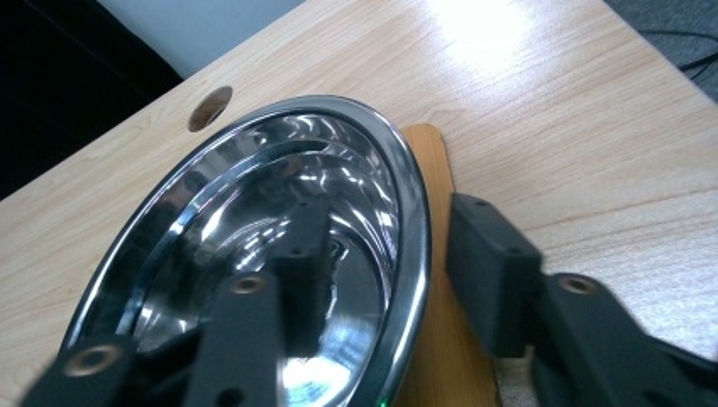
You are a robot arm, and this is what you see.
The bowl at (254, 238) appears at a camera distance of 17.3 centimetres.
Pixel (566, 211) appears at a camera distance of 11.6 centimetres.
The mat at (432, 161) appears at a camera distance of 15.2 centimetres.
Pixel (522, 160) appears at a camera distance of 13.3 centimetres.
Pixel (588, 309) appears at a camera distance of 6.2 centimetres.
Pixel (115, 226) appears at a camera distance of 27.8 centimetres.
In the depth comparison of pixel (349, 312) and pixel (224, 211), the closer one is pixel (349, 312).
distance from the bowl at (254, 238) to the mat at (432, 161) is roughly 8.9 centimetres
